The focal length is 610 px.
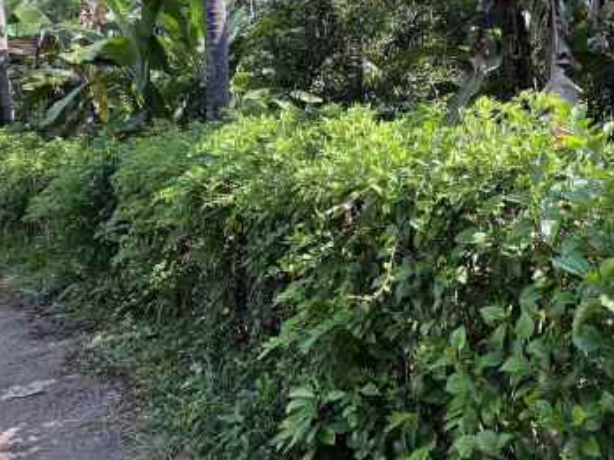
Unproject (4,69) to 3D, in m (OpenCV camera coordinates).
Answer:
(-5.18, -2.90, 11.16)

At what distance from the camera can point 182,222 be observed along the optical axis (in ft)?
12.6

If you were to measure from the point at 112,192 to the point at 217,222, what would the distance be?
231 centimetres

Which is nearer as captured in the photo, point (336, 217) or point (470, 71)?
point (336, 217)

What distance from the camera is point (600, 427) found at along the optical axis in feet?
4.82

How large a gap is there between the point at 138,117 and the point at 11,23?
610 centimetres

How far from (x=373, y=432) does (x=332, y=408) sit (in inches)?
8.8

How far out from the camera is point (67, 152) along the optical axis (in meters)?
6.99

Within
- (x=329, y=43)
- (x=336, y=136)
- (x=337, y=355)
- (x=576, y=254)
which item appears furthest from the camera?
(x=329, y=43)

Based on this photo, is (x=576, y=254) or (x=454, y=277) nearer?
(x=576, y=254)

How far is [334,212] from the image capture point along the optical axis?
245 cm

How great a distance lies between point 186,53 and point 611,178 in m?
7.97

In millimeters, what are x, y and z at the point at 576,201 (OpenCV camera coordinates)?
(677, -72, 1463)

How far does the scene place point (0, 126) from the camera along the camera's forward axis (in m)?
11.4

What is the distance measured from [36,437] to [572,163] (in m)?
3.44

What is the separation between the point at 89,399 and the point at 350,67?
16.5 ft

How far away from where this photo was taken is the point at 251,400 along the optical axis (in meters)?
3.34

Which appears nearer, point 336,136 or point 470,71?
point 336,136

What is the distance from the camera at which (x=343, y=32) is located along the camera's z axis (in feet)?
24.7

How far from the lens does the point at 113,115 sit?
32.1 ft

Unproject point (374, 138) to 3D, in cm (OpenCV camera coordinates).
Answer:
(30, -40, 257)

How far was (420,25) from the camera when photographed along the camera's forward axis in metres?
6.44

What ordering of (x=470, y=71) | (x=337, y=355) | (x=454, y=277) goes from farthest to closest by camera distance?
(x=470, y=71) > (x=337, y=355) > (x=454, y=277)
